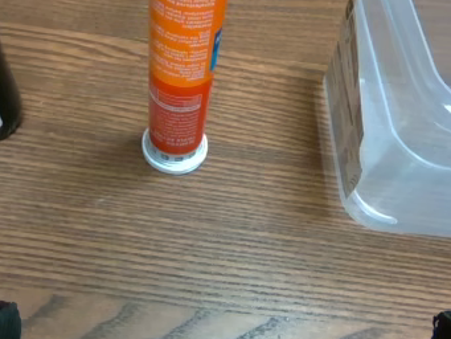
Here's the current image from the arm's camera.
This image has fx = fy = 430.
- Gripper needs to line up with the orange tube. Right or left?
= left
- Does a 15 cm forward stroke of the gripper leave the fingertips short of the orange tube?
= No.
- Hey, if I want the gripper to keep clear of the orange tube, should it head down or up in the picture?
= down
